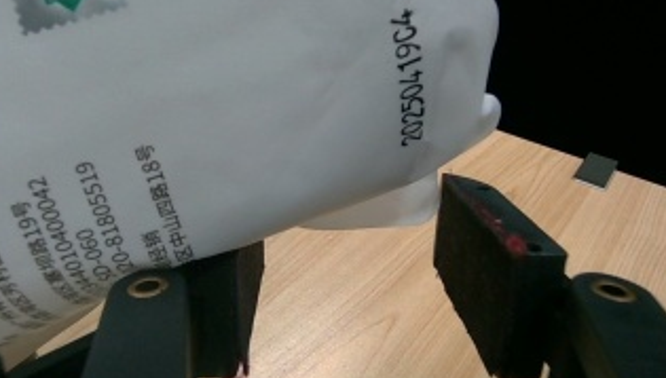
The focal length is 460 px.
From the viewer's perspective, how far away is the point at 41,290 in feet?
0.185

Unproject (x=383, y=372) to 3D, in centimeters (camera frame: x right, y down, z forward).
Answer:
(2.1, 7.7, 19.3)

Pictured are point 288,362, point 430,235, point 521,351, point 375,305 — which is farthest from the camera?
point 430,235

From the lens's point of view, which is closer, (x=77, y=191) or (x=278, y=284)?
(x=77, y=191)

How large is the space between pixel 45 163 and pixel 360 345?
174 millimetres

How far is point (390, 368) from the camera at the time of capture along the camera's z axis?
195 millimetres

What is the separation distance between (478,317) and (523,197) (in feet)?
0.834

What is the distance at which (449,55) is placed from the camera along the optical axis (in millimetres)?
61

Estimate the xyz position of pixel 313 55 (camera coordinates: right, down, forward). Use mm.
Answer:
(-2, -16, 56)

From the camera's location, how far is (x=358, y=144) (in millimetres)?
61

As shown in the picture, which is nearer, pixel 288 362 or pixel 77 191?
pixel 77 191

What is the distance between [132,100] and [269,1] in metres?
0.020

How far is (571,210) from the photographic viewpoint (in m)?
0.308

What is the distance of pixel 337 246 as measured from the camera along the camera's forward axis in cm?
25.7

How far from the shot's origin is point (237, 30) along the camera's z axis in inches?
2.09

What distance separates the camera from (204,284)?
67mm

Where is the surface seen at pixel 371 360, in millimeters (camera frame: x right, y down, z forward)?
(16, 73, 197)

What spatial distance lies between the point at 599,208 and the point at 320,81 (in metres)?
0.312

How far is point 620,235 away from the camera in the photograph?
0.950 ft

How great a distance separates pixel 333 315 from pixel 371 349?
0.079 ft

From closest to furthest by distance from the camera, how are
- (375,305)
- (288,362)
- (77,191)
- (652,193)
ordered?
1. (77,191)
2. (288,362)
3. (375,305)
4. (652,193)

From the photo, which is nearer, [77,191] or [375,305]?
[77,191]

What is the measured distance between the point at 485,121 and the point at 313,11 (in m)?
0.032
